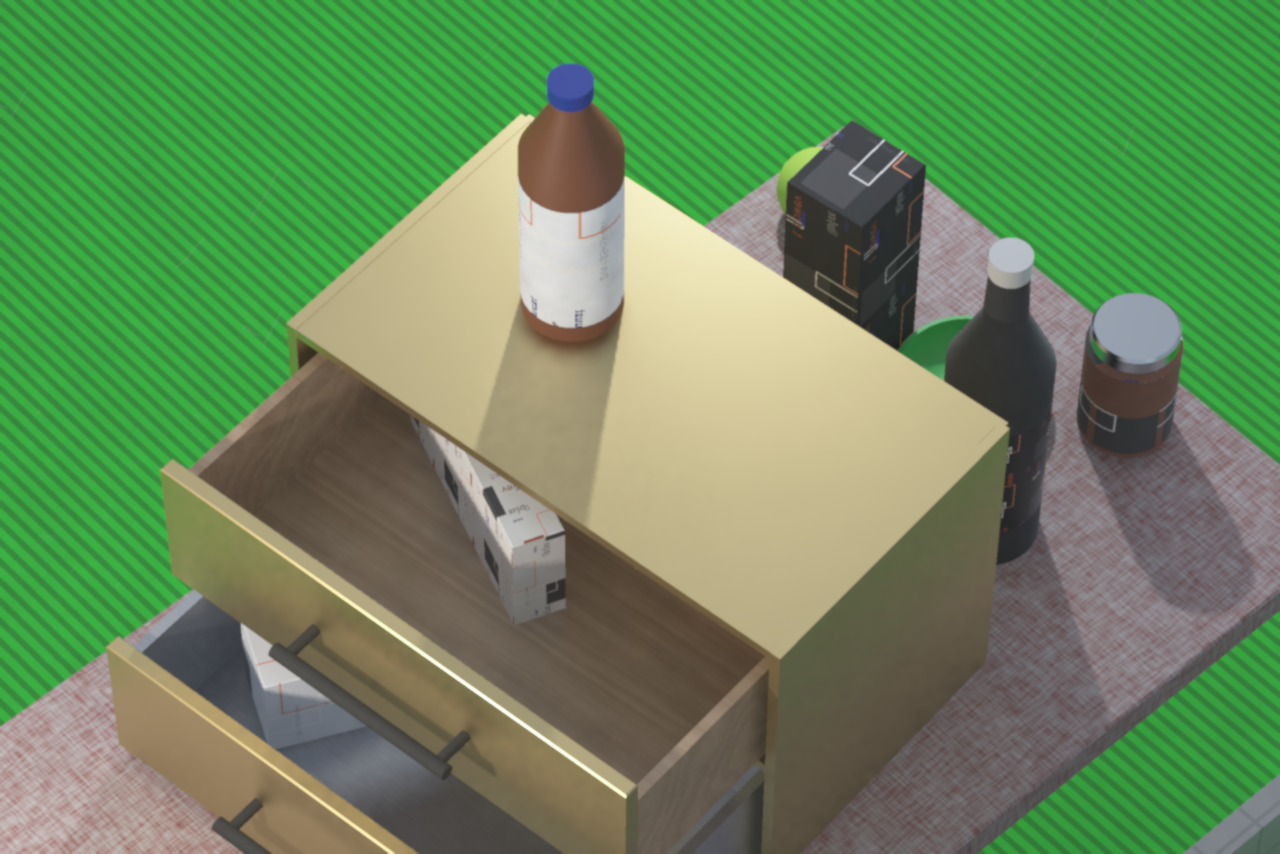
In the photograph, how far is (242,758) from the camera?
342.2 cm

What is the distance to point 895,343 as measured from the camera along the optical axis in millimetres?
3746

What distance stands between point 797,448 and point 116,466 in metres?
1.239

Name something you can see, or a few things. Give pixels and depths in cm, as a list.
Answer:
- jar [1130,375]: 363.6 cm

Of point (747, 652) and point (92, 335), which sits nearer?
point (747, 652)

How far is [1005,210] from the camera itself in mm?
4667

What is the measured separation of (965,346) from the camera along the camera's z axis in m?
3.507

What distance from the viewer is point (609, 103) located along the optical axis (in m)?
4.743

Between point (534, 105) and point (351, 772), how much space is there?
4.337 ft

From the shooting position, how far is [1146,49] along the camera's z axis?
15.700 feet

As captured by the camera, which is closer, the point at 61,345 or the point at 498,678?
the point at 498,678

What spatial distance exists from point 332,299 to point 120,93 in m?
1.338

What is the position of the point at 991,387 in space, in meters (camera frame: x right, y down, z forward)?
(0.238, -0.027, 3.503)

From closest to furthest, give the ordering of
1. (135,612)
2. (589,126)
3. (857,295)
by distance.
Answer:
(589,126) < (857,295) < (135,612)

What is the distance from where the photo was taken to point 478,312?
345.0cm

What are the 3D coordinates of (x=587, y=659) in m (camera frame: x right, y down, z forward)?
(-0.035, 0.155, 3.434)

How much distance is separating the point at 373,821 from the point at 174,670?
23.5 centimetres

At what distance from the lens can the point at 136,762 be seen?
3552mm
